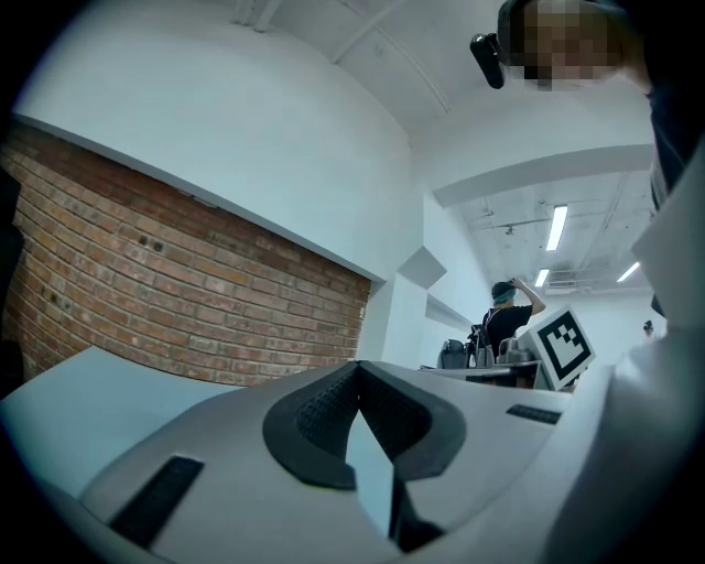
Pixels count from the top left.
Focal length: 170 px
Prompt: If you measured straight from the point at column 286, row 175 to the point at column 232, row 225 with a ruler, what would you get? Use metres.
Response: 0.305 metres

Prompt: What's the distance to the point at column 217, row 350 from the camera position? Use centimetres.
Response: 50.8 centimetres

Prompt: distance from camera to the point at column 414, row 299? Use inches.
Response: 41.9 inches

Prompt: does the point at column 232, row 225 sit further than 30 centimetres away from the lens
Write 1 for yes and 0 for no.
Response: 1

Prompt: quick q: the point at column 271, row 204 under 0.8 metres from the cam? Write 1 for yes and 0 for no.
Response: 1

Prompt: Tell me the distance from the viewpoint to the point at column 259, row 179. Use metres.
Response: 0.528 metres

